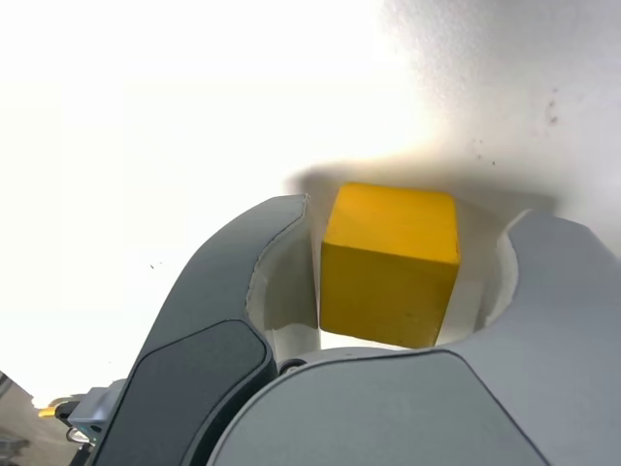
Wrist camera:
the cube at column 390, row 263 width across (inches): 1.5
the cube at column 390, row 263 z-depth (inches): 4.3
